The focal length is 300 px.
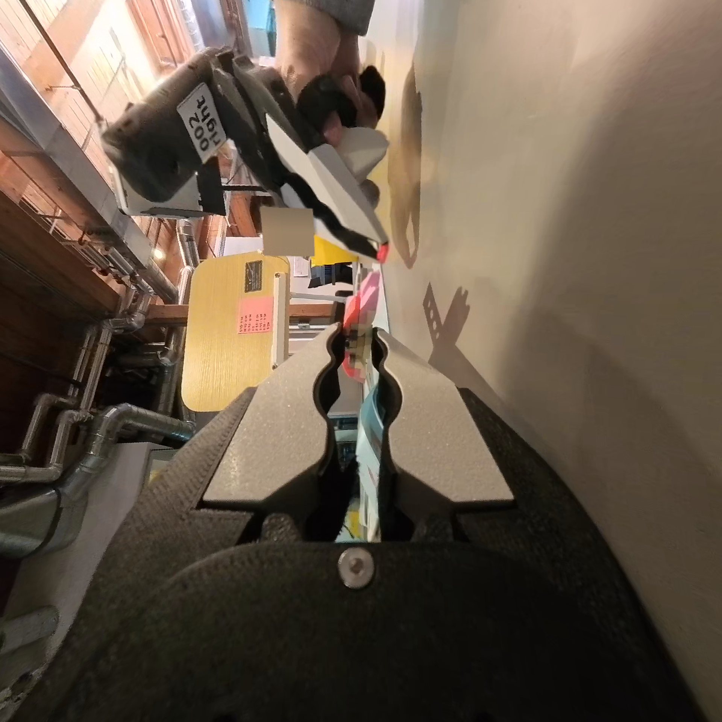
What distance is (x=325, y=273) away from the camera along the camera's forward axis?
113.04 inches

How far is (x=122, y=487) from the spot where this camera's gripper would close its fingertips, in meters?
3.302

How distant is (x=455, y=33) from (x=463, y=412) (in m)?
0.159

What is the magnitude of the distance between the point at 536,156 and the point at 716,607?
0.094 meters

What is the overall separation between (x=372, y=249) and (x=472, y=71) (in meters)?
0.102

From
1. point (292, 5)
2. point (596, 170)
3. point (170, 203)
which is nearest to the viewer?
point (596, 170)

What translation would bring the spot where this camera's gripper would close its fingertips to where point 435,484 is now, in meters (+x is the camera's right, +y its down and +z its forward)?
(0.016, 0.043, -0.085)

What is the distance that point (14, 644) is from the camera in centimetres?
190.6

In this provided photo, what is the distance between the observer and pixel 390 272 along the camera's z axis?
11.14 inches

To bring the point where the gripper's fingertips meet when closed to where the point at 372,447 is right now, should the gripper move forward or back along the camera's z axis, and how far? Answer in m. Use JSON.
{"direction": "forward", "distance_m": 0.090}

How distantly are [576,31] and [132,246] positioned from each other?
145.16 inches

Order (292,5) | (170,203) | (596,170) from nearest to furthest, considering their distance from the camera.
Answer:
(596,170) < (292,5) < (170,203)

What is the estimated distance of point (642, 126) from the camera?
51 mm

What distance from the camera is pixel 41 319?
109.26 inches

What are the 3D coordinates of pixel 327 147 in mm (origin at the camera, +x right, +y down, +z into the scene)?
(-19, -123, 174)

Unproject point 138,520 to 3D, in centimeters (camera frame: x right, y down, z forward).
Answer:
(-4.4, 3.2, 6.0)

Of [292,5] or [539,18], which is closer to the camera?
[539,18]

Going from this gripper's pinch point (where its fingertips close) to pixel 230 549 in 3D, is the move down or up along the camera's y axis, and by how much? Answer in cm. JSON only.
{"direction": "down", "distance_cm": 4.9}

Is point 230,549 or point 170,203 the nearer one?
point 230,549

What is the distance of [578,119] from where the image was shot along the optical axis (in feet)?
0.212

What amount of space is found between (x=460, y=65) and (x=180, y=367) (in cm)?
423.6

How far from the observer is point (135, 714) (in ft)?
0.120

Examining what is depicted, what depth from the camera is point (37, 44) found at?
9.203 ft

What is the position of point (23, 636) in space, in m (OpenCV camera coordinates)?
(-2.183, 1.779, 1.957)

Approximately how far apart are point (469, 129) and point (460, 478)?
126 mm

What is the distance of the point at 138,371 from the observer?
3478 millimetres
